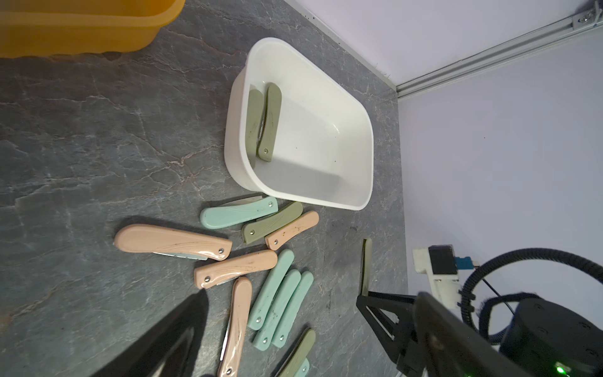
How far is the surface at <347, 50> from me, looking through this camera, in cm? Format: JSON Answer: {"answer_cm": 46.2}
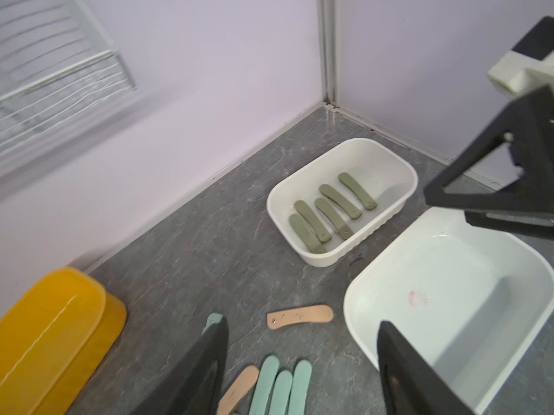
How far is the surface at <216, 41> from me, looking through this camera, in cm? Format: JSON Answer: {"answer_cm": 45.3}
